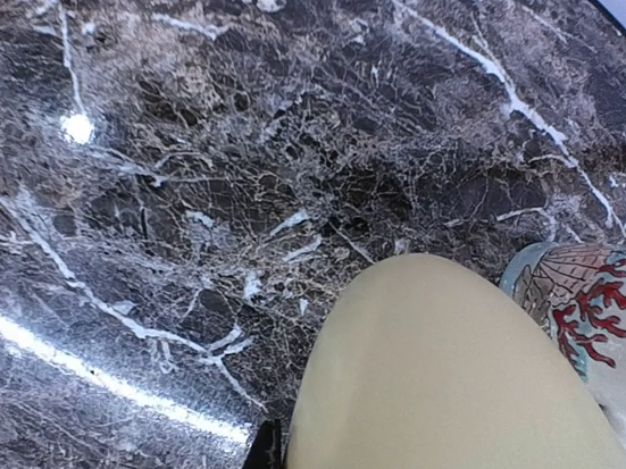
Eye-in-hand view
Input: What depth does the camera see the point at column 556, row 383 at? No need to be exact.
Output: 69 millimeters
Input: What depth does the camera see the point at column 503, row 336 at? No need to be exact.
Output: 84 millimeters
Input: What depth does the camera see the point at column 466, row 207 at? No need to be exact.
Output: 229 millimeters
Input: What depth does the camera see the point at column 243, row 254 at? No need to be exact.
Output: 209 millimeters
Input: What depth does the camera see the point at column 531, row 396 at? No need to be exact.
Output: 67 millimeters
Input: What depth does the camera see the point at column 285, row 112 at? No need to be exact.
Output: 206 millimeters
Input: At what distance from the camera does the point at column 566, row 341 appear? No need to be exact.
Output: 163 millimeters
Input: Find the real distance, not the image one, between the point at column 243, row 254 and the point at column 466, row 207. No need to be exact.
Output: 137 millimeters
